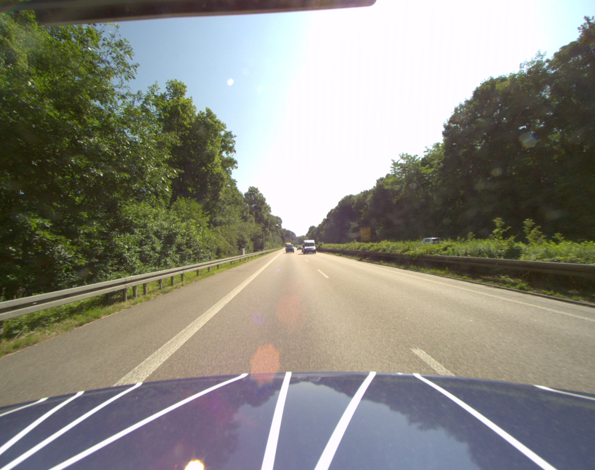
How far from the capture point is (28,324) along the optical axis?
5125mm

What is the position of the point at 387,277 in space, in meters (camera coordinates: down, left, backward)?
(2.05, -4.24, -11.88)

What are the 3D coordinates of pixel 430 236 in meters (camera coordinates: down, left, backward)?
(0.42, -22.34, -42.99)

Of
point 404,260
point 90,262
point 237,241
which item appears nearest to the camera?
point 90,262

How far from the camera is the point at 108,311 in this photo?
663 centimetres

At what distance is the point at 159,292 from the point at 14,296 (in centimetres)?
367

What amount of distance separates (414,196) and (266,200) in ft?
142

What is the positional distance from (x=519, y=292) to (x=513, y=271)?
0.94 meters

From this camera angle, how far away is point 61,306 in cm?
501

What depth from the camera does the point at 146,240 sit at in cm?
1165

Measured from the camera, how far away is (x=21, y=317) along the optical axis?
426cm

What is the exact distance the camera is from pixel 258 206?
76.0 meters

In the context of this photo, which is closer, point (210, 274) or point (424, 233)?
point (210, 274)

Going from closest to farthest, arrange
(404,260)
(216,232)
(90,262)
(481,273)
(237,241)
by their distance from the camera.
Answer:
(90,262) < (481,273) < (404,260) < (216,232) < (237,241)

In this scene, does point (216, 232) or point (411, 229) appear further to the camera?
point (411, 229)

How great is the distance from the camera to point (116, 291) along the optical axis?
6.73 m

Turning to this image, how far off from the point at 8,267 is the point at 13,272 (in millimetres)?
425

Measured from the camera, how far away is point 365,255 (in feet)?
79.5

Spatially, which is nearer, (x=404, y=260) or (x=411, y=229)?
(x=404, y=260)

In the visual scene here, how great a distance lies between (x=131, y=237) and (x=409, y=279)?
12.6 metres

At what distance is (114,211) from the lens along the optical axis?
10.9 meters

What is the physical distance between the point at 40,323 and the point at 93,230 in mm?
4177

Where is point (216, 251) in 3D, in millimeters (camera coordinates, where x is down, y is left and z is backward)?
(1466, 7105, -21188)
